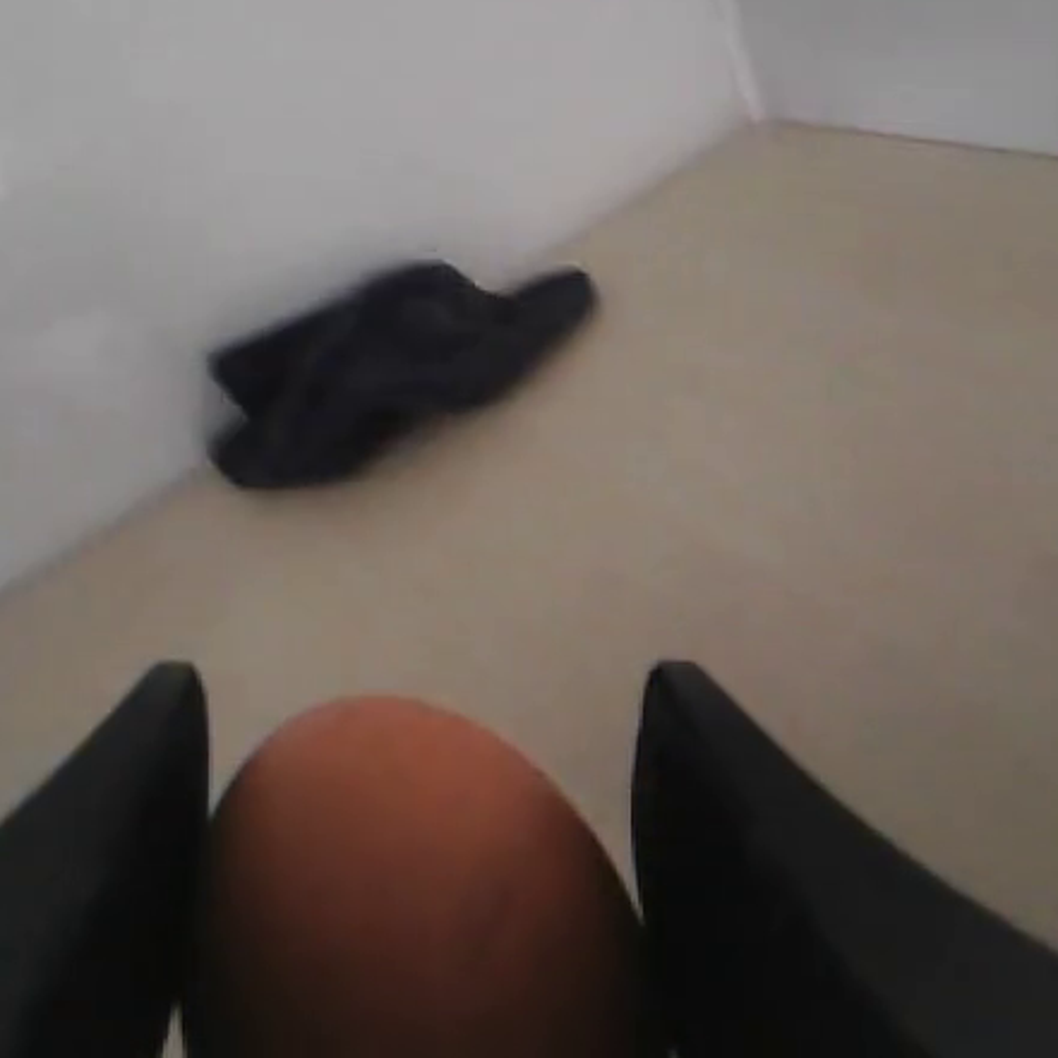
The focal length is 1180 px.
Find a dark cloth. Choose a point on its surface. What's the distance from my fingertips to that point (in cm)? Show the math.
Where the fingertips would meet: at (428, 747), depth ≈ 12.0 cm
Dark cloth: at (389, 361), depth ≈ 57.9 cm
Ahead = object depth - fingertip depth = 57.9 - 12.0 = 45.9 cm
Right of the fingertips ≈ -2.1 cm
Down from the fingertips ≈ -6.7 cm
Total distance = sqrt(ahead^2 + right^2 + down^2) = sqrt(45.9^2 + (-2.1)^2 + (-6.7)^2) = 46.4 cm
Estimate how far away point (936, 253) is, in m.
0.519
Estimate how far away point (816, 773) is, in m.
0.328
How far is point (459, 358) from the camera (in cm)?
57.7
